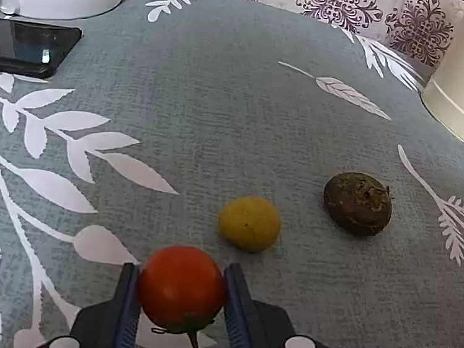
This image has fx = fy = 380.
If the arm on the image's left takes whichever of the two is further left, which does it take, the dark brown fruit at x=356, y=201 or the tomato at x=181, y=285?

the tomato

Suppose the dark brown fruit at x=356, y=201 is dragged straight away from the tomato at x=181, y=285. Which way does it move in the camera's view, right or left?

right

